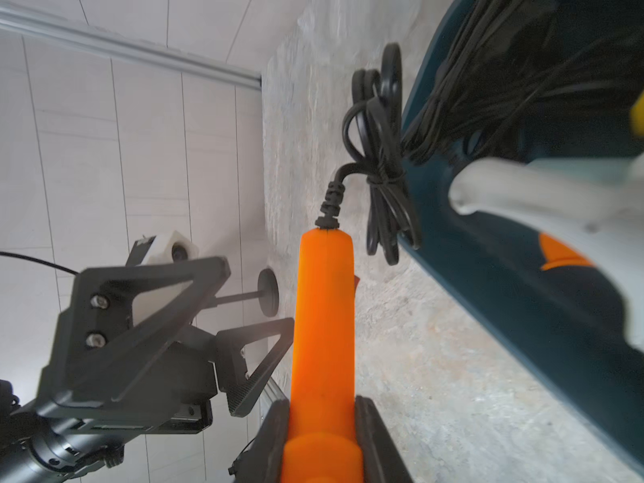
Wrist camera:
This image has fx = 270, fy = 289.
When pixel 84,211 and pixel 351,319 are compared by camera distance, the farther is pixel 84,211.
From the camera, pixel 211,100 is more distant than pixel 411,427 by 15.4 in.
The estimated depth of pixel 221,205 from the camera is 28.9 in.
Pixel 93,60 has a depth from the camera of 22.7 in.
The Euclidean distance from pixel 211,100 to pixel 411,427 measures 30.0 in.
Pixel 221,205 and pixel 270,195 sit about 6.1 in from each other.
